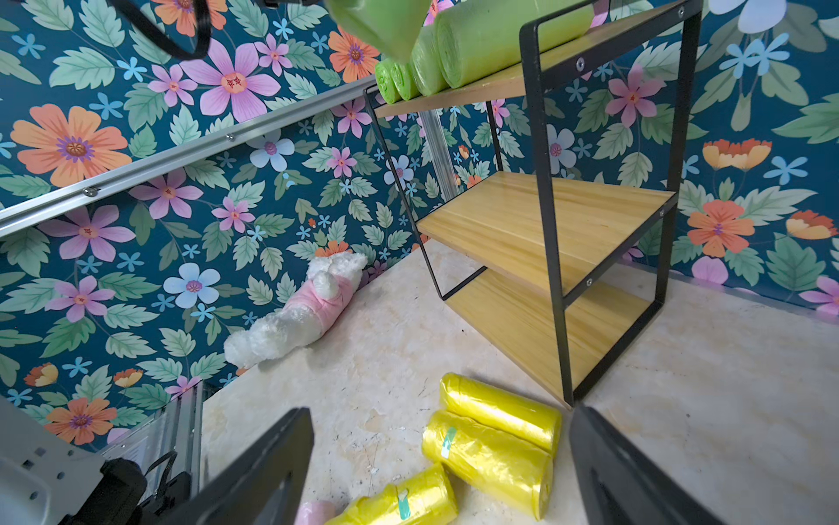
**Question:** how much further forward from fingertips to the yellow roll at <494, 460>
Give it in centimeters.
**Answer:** 11.5

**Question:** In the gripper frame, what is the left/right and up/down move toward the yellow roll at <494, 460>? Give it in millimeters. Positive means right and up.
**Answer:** (+59, -213)

